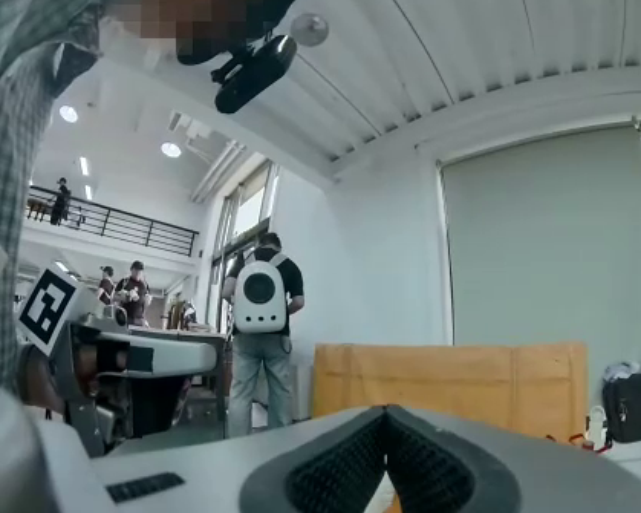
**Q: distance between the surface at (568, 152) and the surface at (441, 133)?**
approximately 101 cm

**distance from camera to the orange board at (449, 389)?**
approximately 108 cm

